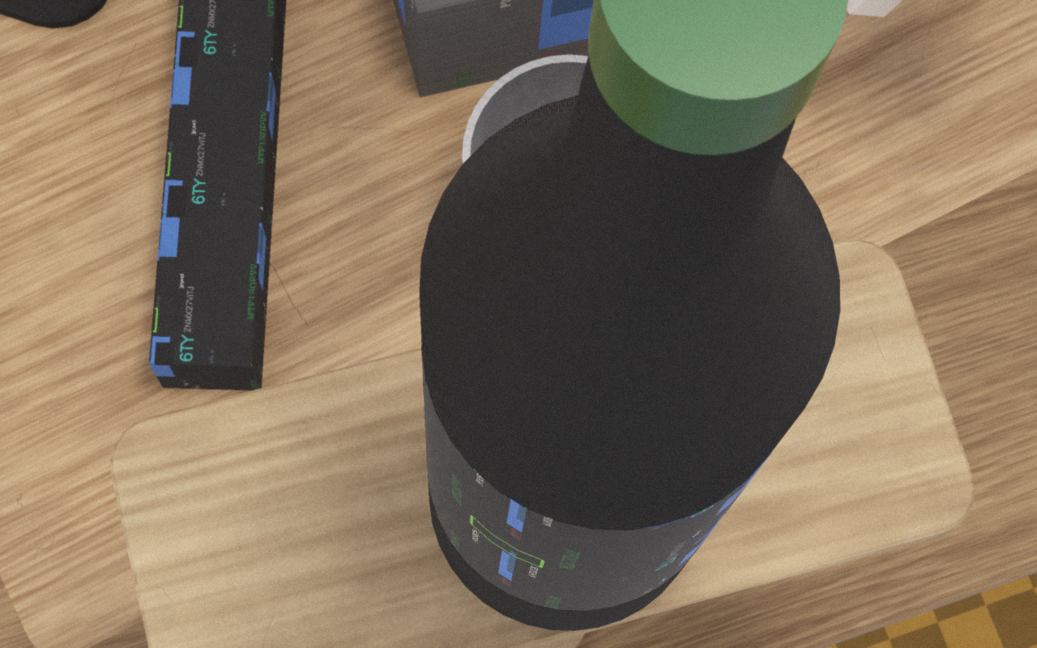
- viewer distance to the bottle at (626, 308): 28.0 centimeters
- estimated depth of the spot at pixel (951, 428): 51.5 centimeters
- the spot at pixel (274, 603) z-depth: 49.3 centimeters
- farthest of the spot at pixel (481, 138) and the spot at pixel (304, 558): The spot at pixel (481, 138)
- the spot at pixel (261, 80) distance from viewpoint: 75.5 centimeters
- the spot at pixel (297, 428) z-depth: 50.8 centimeters
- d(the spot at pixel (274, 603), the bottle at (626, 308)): 24.2 centimeters
